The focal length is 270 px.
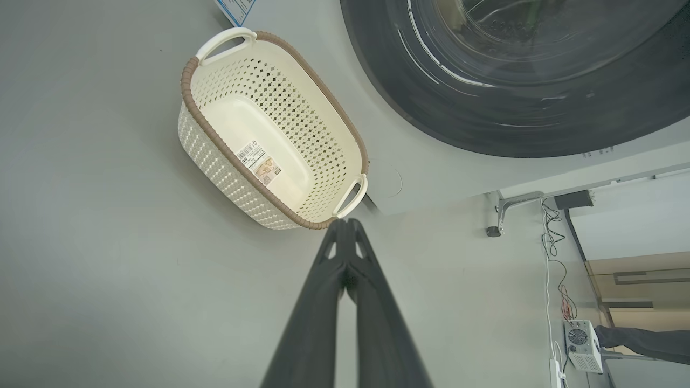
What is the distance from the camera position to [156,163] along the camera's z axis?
38.7 cm

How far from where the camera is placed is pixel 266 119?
0.52 m

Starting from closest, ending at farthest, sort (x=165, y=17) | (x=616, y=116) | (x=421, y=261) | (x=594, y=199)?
(x=616, y=116)
(x=165, y=17)
(x=421, y=261)
(x=594, y=199)

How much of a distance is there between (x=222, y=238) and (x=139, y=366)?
0.611ft

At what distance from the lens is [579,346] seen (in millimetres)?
1571

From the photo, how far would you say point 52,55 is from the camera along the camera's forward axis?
1.086ft

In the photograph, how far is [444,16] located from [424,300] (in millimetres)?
672

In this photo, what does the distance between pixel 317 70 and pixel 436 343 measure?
0.75 m

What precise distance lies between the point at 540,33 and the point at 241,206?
0.48 m

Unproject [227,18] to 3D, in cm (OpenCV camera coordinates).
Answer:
(-22.9, -34.0, 51.8)

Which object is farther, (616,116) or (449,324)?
(449,324)

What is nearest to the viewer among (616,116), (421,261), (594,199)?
(616,116)

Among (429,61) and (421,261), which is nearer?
(429,61)

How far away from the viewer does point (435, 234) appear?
0.86 meters

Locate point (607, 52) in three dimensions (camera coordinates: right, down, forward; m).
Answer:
(0.324, -0.166, 0.302)

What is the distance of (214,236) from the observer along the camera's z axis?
0.41 metres

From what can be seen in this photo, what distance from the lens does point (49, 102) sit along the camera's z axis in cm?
31.9

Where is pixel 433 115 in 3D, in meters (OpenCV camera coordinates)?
(0.137, -0.109, 0.395)

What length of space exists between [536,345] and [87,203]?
5.711ft

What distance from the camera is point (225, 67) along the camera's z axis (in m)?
0.39

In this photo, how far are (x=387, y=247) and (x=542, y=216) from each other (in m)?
1.95

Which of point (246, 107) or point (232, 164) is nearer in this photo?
point (232, 164)

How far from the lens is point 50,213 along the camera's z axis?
0.971 feet
